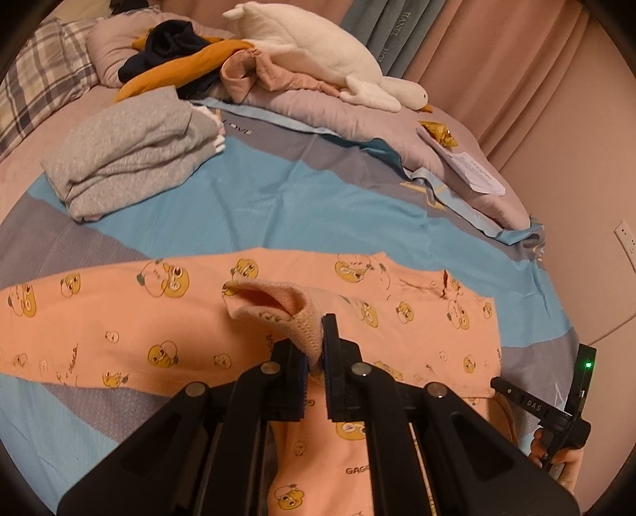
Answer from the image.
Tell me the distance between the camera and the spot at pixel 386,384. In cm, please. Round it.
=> Roughly 7 cm from the viewpoint.
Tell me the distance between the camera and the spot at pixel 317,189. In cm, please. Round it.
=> Roughly 33 cm from the viewpoint.
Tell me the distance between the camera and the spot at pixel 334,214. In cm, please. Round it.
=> Roughly 32 cm from the viewpoint.
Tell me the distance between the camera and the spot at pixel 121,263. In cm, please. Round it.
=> Roughly 17 cm from the viewpoint.
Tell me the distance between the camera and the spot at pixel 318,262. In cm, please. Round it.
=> Roughly 25 cm from the viewpoint.
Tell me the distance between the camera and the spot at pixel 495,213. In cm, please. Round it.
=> Roughly 56 cm from the viewpoint.
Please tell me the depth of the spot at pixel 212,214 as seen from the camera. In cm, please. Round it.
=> That's 25 cm.
